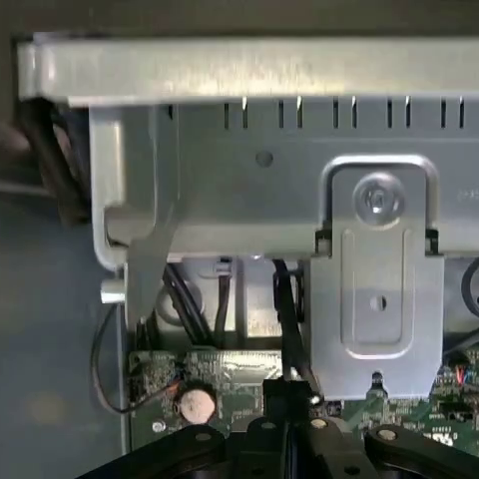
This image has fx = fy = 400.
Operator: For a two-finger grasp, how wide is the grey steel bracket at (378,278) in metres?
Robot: 0.048
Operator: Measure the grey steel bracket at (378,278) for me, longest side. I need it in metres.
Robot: 0.079
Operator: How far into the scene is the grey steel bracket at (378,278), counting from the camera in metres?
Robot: 0.143
